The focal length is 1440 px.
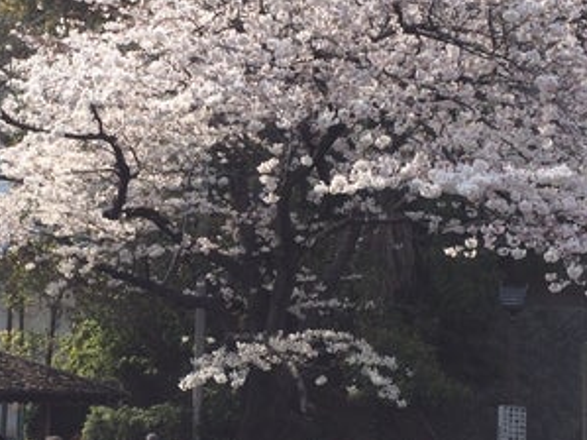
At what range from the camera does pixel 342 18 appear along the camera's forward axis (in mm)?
13870

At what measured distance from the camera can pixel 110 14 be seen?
18.8 meters

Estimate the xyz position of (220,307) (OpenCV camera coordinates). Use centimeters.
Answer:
(-81, 97, 1601)

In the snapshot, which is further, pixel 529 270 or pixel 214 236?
pixel 529 270

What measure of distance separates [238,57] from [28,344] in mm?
13308

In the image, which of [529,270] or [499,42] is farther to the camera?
[529,270]

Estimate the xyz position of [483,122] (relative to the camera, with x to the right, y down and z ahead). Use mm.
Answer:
(1832, -940, 14202)

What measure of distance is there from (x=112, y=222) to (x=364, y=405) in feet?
28.3

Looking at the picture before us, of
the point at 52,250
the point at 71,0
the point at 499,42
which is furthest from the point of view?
the point at 71,0

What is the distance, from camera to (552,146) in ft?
45.8

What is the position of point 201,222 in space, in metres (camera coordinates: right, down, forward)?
(-1.15, 0.04, 17.93)

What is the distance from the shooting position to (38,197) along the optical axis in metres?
16.6

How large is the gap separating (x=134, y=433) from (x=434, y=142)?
402 inches

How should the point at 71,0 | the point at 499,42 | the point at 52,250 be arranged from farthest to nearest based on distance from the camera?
the point at 71,0
the point at 52,250
the point at 499,42

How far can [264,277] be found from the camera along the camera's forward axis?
639 inches

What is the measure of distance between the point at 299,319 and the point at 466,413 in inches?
304

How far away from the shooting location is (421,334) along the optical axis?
2392 centimetres

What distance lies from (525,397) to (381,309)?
15.7 ft

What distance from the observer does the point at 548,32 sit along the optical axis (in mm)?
13816

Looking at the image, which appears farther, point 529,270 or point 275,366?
point 529,270

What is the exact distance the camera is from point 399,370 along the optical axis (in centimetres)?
2268

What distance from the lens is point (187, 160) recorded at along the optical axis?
52.2 ft

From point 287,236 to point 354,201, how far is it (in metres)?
1.14
